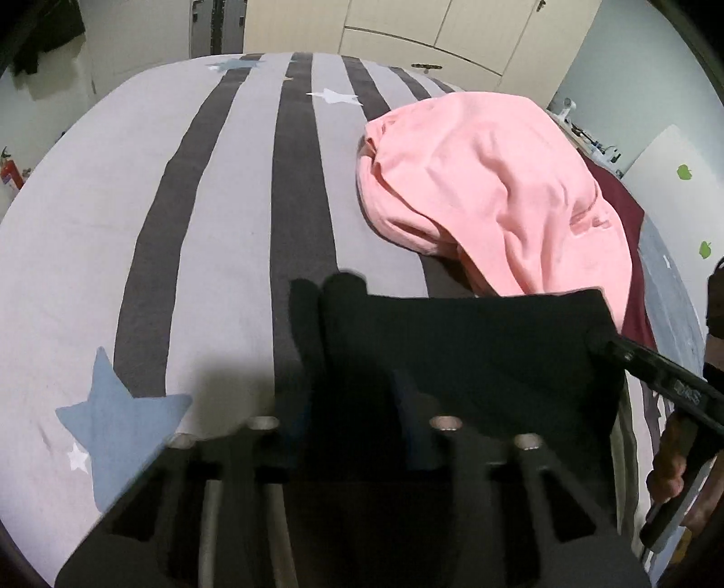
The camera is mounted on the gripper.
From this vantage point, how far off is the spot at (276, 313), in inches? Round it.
6
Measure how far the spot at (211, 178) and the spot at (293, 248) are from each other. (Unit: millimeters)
101
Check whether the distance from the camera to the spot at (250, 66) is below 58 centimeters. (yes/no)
yes
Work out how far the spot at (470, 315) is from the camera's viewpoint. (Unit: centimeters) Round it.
16
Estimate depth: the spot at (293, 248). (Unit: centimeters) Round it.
17
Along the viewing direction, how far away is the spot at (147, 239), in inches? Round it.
6
